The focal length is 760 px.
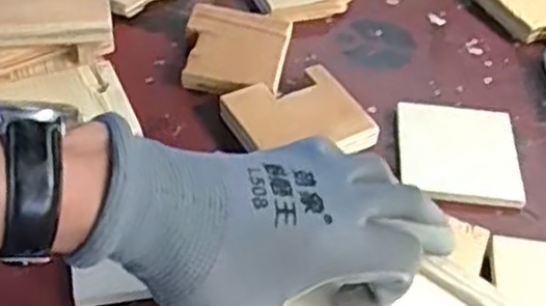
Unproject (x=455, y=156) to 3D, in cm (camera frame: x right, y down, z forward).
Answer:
(13.7, 0.2, 56.8)

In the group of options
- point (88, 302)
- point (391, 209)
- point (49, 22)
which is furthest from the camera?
point (49, 22)

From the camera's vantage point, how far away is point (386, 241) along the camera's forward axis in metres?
0.346

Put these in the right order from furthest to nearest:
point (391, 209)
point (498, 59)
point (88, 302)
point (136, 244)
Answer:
point (498, 59)
point (88, 302)
point (391, 209)
point (136, 244)

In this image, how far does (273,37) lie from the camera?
63.3 cm

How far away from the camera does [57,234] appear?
0.299m

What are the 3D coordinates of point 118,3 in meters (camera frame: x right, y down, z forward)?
(-0.127, -0.124, 0.634)

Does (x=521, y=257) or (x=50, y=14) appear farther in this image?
(x=50, y=14)

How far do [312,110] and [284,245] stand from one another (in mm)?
260

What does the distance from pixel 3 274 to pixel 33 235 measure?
0.606 feet

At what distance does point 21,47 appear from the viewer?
55.6 centimetres

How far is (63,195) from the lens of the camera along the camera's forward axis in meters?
0.295

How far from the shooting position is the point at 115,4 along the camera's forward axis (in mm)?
633

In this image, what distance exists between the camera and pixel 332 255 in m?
0.332

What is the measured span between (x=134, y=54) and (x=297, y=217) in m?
0.332

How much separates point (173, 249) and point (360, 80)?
349 millimetres

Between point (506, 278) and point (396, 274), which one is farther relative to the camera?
point (506, 278)

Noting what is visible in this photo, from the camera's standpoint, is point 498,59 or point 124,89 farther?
point 498,59

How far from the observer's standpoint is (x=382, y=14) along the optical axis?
2.266 ft

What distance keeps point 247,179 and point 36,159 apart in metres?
0.094

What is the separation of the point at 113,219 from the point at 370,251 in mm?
114

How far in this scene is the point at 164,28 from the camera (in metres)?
0.645

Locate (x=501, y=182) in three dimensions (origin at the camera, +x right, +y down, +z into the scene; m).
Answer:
(0.165, 0.021, 0.547)
